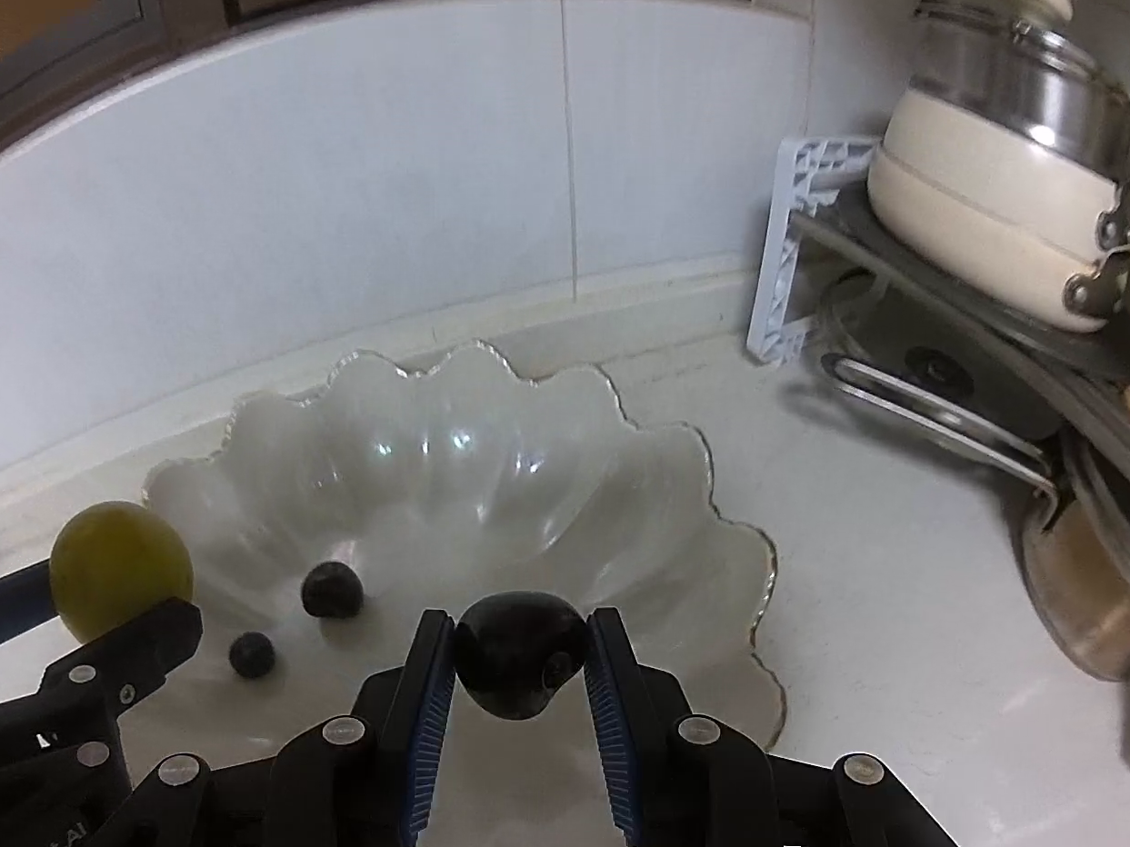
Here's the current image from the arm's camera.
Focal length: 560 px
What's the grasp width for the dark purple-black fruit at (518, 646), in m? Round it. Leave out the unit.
0.03
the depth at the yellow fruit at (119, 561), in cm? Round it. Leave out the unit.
11
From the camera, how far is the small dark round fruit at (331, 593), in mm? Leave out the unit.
240
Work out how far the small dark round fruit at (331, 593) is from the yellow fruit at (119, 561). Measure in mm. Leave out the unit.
130
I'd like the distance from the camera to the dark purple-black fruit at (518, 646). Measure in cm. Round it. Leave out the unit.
11
